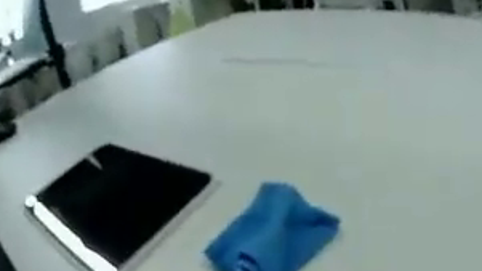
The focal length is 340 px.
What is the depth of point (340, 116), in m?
0.42
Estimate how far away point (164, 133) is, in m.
0.46
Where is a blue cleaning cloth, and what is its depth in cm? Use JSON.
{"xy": [273, 239], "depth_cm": 22.3}
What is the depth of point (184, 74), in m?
0.69
